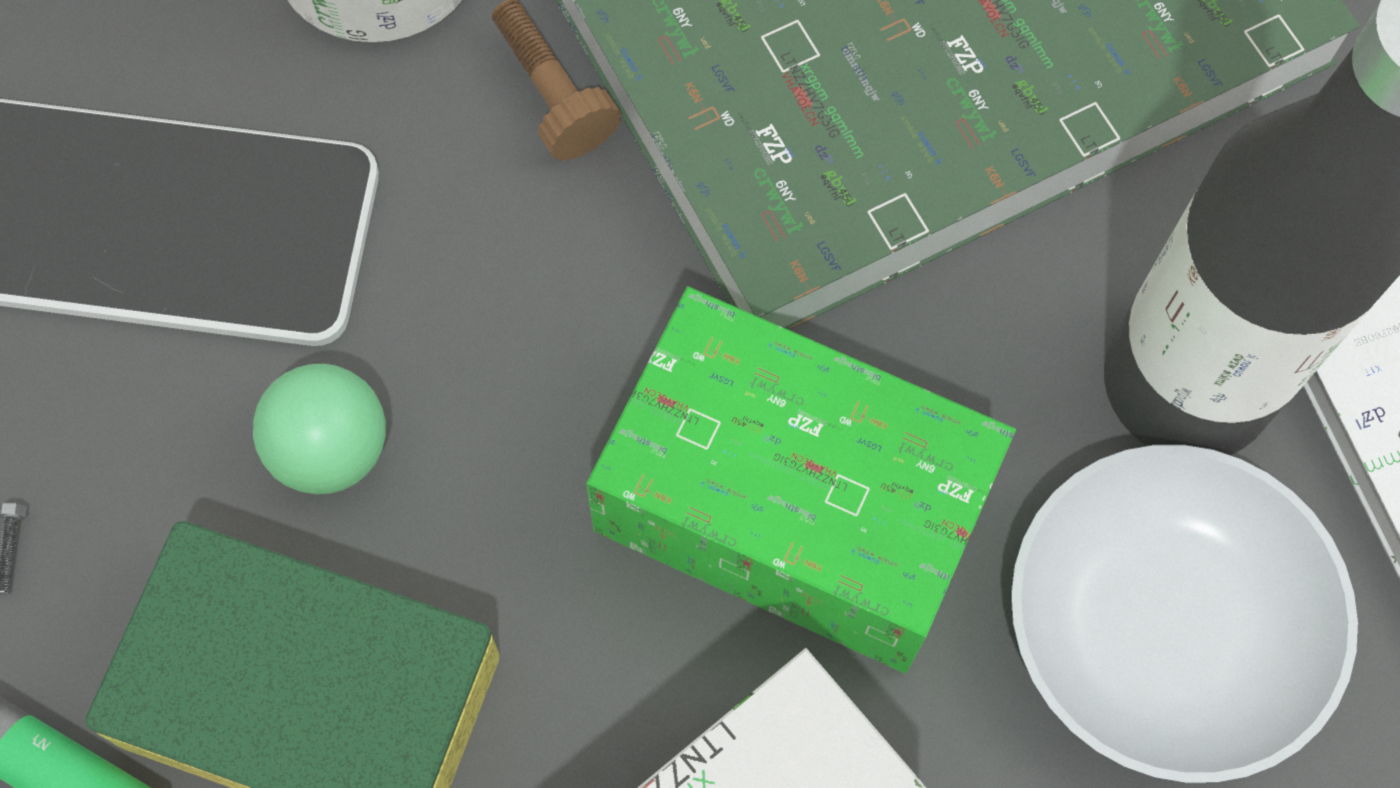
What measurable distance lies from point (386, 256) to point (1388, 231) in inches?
13.29

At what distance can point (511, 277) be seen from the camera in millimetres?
670

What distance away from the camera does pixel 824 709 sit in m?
0.538

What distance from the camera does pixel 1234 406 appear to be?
0.598 m

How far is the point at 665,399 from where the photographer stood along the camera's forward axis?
59.6 cm

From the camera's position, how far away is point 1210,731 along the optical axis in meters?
0.610

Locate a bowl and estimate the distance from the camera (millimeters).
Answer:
[1184, 613], 626 millimeters

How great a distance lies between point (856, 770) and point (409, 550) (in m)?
0.182

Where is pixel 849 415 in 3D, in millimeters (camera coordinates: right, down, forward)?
(47, 7, 595)

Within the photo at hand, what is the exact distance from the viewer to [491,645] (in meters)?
0.598

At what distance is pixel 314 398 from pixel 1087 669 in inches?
10.38

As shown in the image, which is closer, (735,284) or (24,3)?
(735,284)

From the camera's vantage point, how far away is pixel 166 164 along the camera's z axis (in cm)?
67.4

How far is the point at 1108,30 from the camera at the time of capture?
2.216 ft

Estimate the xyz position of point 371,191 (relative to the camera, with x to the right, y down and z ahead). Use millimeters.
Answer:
(-116, -71, 673)

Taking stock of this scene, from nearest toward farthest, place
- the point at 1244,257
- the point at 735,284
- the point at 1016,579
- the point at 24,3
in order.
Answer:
the point at 1244,257
the point at 1016,579
the point at 735,284
the point at 24,3

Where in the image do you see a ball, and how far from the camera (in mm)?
(319, 429), 606 mm

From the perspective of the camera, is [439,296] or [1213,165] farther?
[439,296]

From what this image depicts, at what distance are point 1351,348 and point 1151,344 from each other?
92 millimetres
